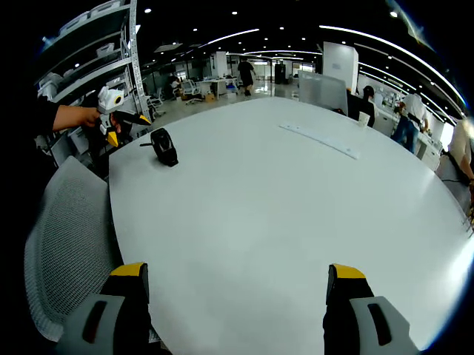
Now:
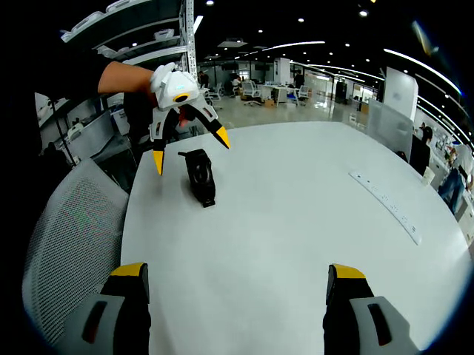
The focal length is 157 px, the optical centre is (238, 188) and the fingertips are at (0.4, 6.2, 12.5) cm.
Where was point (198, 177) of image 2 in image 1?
[162, 144]
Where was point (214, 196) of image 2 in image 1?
[177, 158]
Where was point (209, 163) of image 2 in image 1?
[169, 137]
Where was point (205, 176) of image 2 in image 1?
[168, 143]
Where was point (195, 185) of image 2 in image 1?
[161, 154]
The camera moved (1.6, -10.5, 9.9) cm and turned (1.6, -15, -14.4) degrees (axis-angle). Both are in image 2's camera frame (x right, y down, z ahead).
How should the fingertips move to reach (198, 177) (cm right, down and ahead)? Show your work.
Same point in image 1: (162, 144)
Lens distortion: too large to triangulate
Estimated depth ≈ 29.6 cm
Right of the camera ≈ -7.8 cm
Down from the camera ≈ -2.2 cm
From the fingertips = (right, down, depth) - fingertips = (-7.8, -2.2, 29.6) - (0.4, 6.2, 12.5) = (-8.2, -8.4, 17.1) cm
Between the fingers? no
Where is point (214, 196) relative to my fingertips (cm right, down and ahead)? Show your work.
Same point in image 1: (177, 158)
Lens distortion: too large to triangulate
Estimated depth ≈ 30.3 cm
Right of the camera = (x - centre x) × depth / focal length = (214 - 238) × 30.3 / 157 = -4.6 cm
Down from the camera = (y - centre y) × depth / focal length = (196 - 188) × 30.3 / 157 = 1.5 cm
From the fingertips = (right, down, depth) - fingertips = (-4.6, 1.5, 30.3) - (0.4, 6.2, 12.5) = (-5.0, -4.7, 17.8) cm
Between the fingers? no
